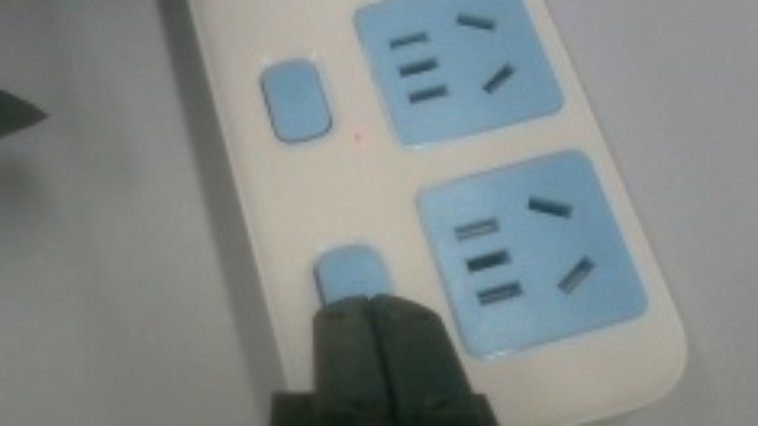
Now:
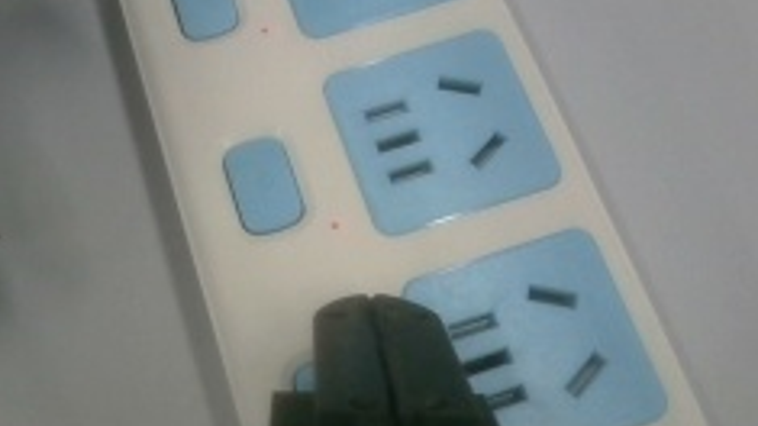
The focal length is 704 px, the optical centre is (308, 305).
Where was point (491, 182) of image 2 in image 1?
[501, 106]
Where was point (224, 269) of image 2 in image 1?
[257, 171]
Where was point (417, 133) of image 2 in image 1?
[436, 62]
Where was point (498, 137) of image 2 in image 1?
[508, 68]
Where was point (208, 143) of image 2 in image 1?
[247, 60]
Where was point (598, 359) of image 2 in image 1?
[587, 263]
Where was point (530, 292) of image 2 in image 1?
[530, 202]
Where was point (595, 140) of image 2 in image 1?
[596, 90]
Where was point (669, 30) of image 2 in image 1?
out of view
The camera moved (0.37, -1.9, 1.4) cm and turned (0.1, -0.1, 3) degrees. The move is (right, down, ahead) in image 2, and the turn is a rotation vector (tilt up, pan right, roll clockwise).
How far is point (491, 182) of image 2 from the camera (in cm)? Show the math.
Match in image 1: (501, 106)
Lens distortion: small
Without the rotation = (501, 106) rotated by (-0.1, 0.1, -3) degrees = (492, 97)
Parallax in y = 97 - 182 = -85 px
Pixels from centre = 97 - 305 = -208 px
Depth = (focal length * move down - pixels from centre * move ahead) / parallax = (704 * (-1.9) - (-208) * 1.4) / (-85) = (-1337.6 - (-291.2)) / (-85) = -1046.4 / (-85) = 12.3 cm
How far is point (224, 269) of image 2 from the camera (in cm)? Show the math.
Match in image 1: (257, 171)
Lens distortion: small
Without the rotation = (257, 171) rotated by (-0.1, 0.1, -3) degrees = (251, 175)
Parallax in y = 175 - 269 = -94 px
Pixels from centre = 175 - 305 = -130 px
Depth = (focal length * move down - pixels from centre * move ahead) / parallax = (704 * (-1.9) - (-130) * 1.4) / (-94) = (-1337.6 - (-182)) / (-94) = -1155.6 / (-94) = 12.3 cm
